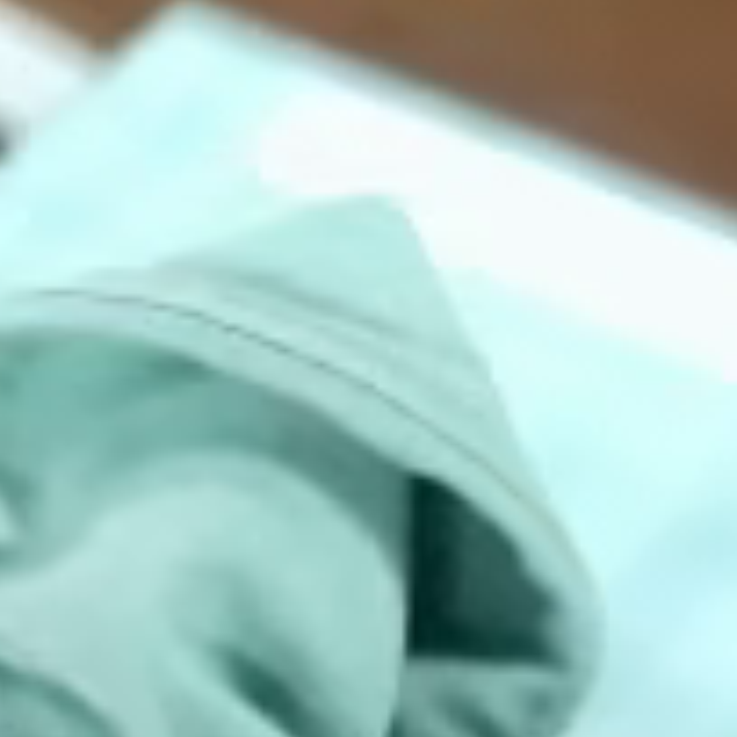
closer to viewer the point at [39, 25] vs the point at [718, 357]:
point at [718, 357]
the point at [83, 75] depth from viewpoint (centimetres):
93.9
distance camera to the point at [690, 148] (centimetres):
78.9
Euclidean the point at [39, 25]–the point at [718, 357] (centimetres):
46.7
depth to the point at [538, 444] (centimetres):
70.6
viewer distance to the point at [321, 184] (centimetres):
83.6
